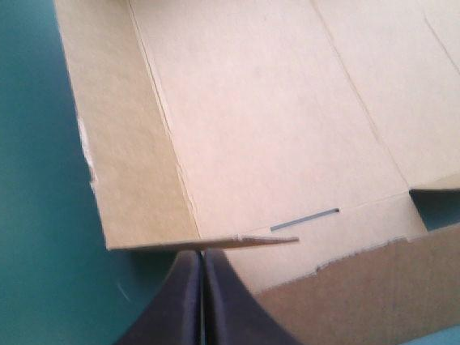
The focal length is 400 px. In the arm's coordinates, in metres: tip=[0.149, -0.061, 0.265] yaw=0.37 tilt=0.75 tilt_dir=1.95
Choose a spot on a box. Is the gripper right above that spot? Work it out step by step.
Box: at (243, 123)
Going straight down, the gripper lands at: (205, 315)
Gap right in the picture ≈ 0.040 m
Gap up in the picture ≈ 0.163 m
Picture right, in the arm's axes = (cos(yaw), sin(yaw)) = (cos(0.37), sin(0.37)) = (0.932, 0.362)
Picture up, in the arm's axes = (-sin(yaw), cos(yaw)) = (-0.362, 0.932)
Move = gap right × picture right + gap up × picture up = 0.040 × (0.932, 0.362) + 0.163 × (-0.362, 0.932) = (-0.022, 0.166) m
New position = tip + move = (0.149, -0.061) + (-0.022, 0.166) = (0.127, 0.105) m
Distance to move = √((-0.022)² + 0.166²) = 0.167 m
Lined up (within 0.02 m)? 0.167 ≥ 0.02, so no
